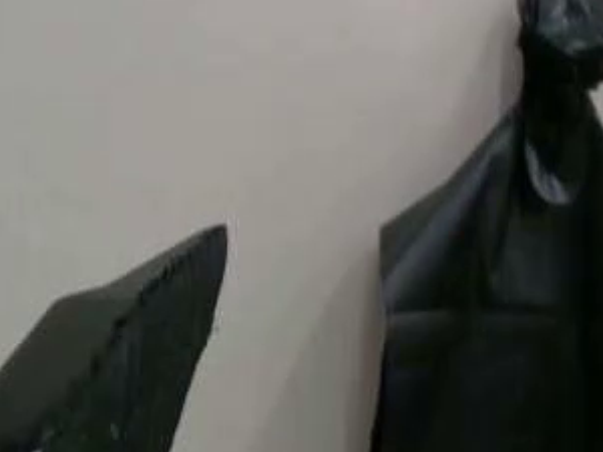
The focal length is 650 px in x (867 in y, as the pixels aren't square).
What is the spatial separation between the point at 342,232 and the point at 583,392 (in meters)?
0.202

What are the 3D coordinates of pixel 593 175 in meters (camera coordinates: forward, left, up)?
(0.445, -0.212, 0.028)

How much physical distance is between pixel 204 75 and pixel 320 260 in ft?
0.369

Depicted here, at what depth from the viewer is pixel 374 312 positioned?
0.443 metres

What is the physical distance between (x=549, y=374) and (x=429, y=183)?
0.138 metres

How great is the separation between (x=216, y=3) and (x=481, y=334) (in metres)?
0.231

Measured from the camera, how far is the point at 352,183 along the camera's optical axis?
0.438 meters

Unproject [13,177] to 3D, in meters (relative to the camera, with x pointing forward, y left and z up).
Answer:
(0.399, 0.156, 0.020)

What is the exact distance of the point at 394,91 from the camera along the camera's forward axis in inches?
17.50

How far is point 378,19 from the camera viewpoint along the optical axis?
44.3cm

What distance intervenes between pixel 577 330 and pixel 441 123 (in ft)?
0.504

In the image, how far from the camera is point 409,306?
1.265 ft

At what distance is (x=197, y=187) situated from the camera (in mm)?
419

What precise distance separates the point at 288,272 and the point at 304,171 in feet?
0.164

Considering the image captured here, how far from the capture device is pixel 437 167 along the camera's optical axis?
0.451 meters

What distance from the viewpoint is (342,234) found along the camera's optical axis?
1.434 ft

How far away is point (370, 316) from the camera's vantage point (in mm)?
442

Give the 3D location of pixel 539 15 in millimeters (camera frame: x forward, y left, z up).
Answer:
(427, -163, 109)
